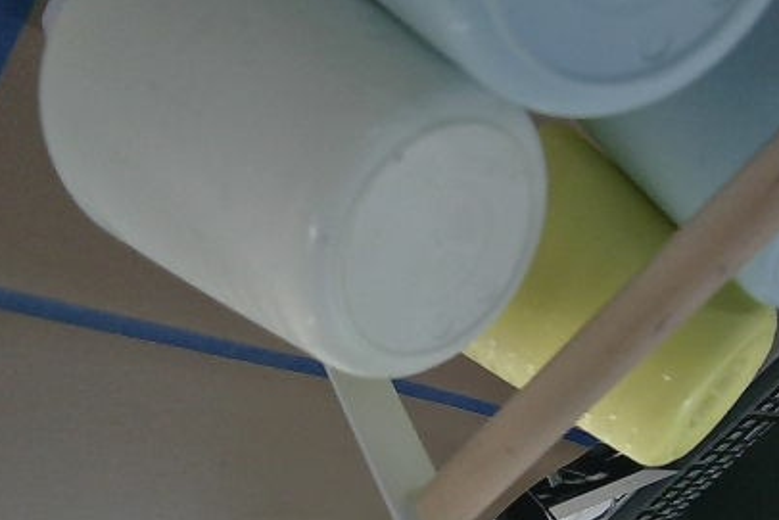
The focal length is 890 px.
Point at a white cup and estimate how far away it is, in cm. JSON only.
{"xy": [250, 123], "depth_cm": 14.4}
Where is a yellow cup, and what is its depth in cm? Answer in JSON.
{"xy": [603, 233], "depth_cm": 23.2}
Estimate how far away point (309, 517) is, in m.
0.524
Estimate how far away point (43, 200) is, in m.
0.295
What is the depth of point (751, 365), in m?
0.242
